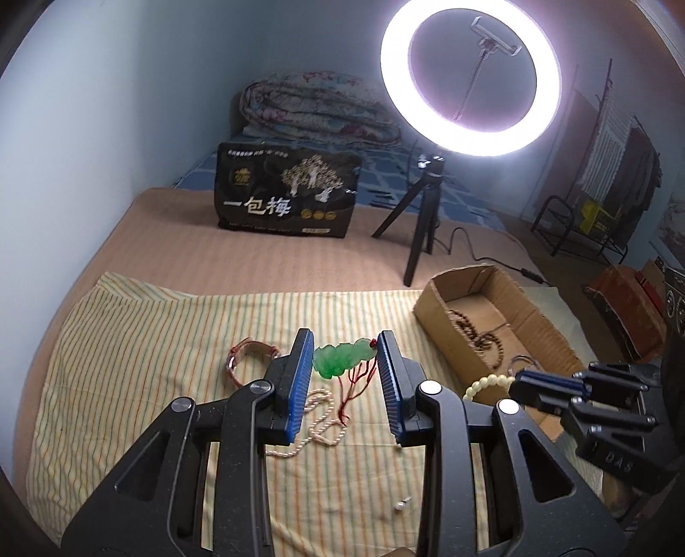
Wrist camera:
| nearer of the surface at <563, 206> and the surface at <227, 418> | The surface at <227, 418>. |
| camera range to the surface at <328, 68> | 1074mm. |
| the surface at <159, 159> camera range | 478mm. |
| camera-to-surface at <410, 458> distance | 207mm. |
